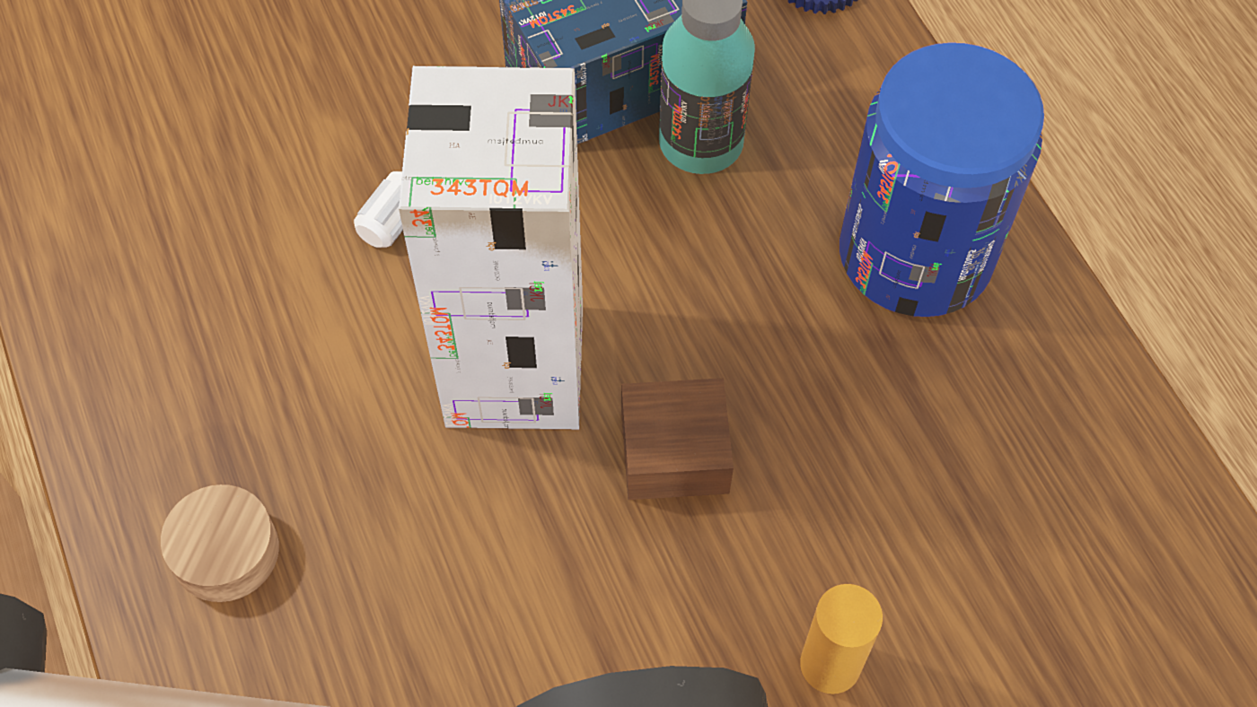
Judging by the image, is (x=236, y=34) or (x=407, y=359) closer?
(x=407, y=359)

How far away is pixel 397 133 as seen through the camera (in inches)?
35.07

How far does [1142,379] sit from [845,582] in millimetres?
197

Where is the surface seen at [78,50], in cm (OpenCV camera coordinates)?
(-32.0, -17.6, 91.8)

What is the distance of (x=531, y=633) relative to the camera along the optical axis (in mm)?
750

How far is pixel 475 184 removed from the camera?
0.633 m

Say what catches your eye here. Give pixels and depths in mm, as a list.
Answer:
- box [496,241]: 648 mm
- block [676,439]: 766 mm

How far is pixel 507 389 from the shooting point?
76.4cm

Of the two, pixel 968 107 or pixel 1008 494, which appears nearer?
pixel 968 107

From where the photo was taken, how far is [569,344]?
2.373ft

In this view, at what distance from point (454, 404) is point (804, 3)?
13.26 inches

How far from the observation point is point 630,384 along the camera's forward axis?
0.780 meters

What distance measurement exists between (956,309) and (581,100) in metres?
0.230

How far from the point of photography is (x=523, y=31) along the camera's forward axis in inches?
33.03

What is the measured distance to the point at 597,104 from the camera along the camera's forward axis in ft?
2.837

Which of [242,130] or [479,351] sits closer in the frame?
[479,351]

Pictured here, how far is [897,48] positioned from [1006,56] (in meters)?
1.180

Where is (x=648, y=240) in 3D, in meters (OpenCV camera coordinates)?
(0.011, -0.062, 0.857)
